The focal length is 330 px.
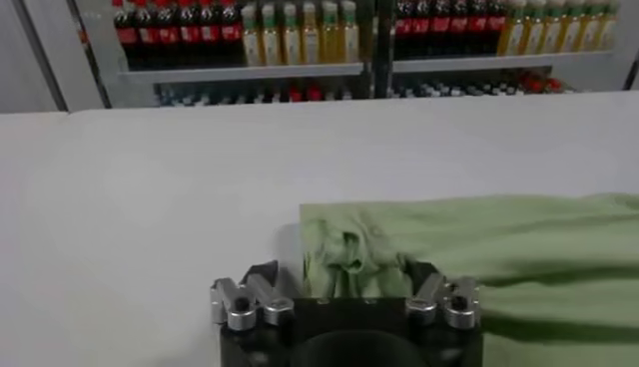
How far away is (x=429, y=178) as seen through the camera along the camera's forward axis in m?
0.355

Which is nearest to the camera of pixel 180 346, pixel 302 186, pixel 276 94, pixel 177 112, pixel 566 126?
pixel 180 346

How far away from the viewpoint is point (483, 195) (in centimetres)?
31.8

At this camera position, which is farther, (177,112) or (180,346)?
(177,112)

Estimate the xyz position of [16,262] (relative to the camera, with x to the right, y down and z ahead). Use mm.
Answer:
(-236, 57, 254)

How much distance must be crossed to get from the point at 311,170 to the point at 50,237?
9.77 inches

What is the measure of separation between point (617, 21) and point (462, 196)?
1486mm

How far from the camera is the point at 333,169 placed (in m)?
0.376

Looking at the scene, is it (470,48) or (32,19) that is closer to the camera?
(470,48)

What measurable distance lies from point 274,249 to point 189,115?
0.368 m

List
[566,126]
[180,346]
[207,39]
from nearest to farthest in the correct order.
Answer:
[180,346] → [566,126] → [207,39]

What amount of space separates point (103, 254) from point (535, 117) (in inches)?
23.00

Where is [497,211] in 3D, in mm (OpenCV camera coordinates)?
(159, 20, 292)

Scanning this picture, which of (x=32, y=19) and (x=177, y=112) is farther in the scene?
(x=32, y=19)

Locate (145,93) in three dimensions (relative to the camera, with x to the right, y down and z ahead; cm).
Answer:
(-75.4, -41.3, 141.5)

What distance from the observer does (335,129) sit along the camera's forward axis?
0.475 metres

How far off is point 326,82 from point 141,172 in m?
1.183

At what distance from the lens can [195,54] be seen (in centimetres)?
119.0

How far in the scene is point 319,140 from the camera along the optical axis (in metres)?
0.445

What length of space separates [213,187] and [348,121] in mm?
244

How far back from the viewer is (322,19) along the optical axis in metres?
1.191

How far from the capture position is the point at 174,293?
22.6 centimetres

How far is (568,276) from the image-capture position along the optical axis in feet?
0.779
